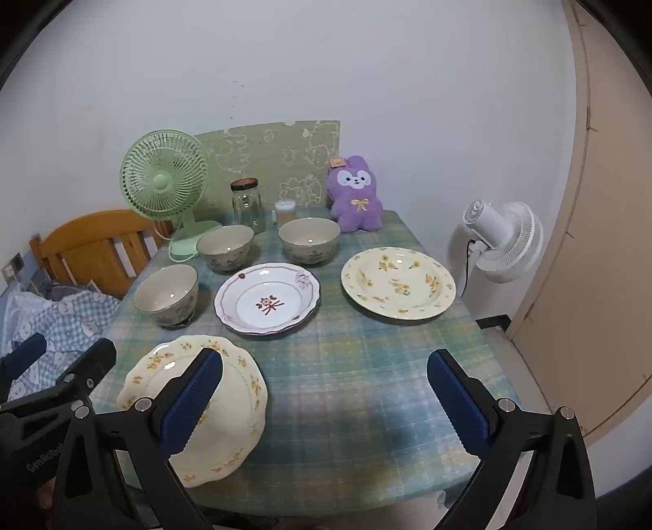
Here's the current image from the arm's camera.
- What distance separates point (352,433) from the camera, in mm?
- 247mm
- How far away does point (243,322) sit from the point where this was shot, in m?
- 0.376m
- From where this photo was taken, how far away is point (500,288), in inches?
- 41.5in
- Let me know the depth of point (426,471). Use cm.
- 19.9cm
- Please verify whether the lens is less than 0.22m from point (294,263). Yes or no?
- no
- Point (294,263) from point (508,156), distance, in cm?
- 85.6cm
